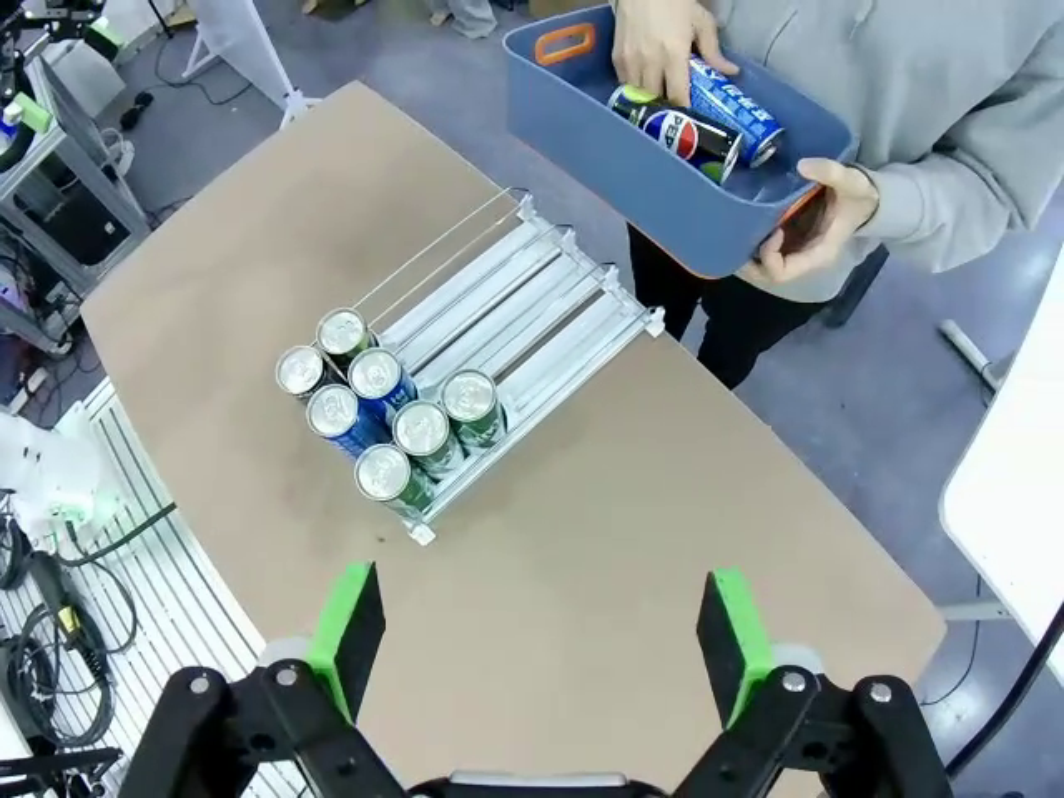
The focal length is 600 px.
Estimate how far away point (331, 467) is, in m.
0.67
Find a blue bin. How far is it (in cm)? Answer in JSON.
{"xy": [710, 225], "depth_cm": 41.9}
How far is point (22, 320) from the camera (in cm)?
144.3
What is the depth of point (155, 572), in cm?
76.2
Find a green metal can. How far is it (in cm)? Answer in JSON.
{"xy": [389, 481], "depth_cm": 51.9}
